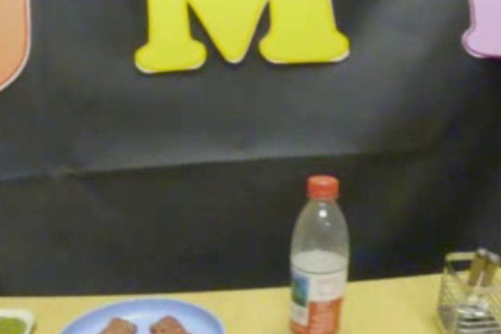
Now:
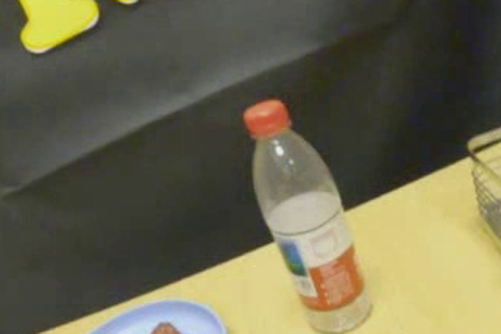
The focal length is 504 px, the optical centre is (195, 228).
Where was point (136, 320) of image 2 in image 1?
[145, 308]
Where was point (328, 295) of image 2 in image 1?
[314, 326]
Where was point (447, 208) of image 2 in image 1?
[412, 303]
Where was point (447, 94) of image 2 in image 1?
[439, 222]
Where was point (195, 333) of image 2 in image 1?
[195, 329]
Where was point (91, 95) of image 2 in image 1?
[171, 123]
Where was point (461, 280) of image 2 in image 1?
out of view
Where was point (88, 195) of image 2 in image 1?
[129, 201]
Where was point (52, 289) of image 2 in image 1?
[59, 268]
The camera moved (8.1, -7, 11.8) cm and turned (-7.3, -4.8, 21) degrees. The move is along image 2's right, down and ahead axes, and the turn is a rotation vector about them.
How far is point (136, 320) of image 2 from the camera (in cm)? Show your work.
Match in image 1: (145, 308)
Lens distortion: too large to triangulate
Depth ≈ 54.8 cm
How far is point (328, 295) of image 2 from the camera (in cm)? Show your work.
Match in image 1: (314, 326)
Lens distortion: too large to triangulate
Depth ≈ 40.8 cm
